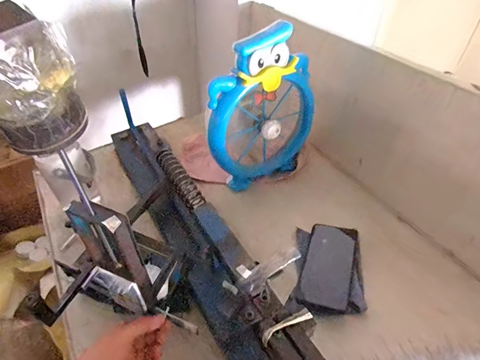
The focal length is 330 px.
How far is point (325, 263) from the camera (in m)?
0.54
